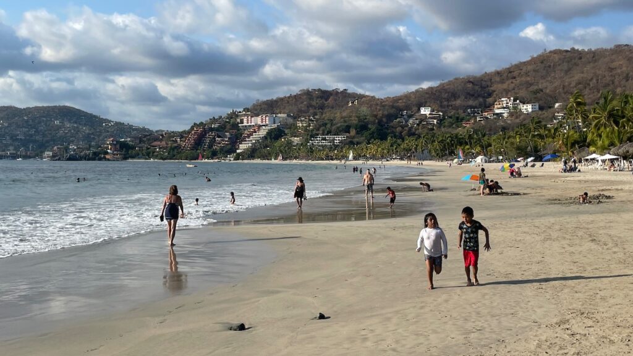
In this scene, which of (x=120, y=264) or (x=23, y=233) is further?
(x=23, y=233)

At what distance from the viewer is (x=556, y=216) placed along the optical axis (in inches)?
642

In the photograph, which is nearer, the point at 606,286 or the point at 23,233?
the point at 606,286

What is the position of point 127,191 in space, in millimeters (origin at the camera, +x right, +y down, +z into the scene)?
(-14446, 1064, 39062)

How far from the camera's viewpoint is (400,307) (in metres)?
6.80

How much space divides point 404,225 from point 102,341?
426 inches

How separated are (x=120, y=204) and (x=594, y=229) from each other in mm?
22005

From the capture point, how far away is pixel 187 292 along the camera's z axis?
8422 millimetres

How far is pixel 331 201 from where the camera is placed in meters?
26.8

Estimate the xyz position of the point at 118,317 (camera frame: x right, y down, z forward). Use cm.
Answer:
(-270, 191, 698)

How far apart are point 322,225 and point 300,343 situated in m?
10.9

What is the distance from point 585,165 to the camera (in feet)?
208

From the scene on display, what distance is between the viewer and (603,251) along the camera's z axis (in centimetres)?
985

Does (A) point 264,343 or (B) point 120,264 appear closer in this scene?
(A) point 264,343

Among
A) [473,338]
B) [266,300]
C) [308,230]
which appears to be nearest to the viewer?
[473,338]

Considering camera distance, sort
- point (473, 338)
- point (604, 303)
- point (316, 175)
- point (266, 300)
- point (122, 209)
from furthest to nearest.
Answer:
point (316, 175)
point (122, 209)
point (266, 300)
point (604, 303)
point (473, 338)

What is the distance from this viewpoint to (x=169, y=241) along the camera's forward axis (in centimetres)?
1274

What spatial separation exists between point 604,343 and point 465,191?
85.6ft

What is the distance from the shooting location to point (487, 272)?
870cm

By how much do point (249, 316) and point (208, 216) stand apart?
565 inches

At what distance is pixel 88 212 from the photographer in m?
22.1

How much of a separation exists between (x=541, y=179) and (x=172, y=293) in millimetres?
39512

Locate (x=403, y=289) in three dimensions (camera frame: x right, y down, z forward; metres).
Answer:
(1.34, 1.72, 7.85)
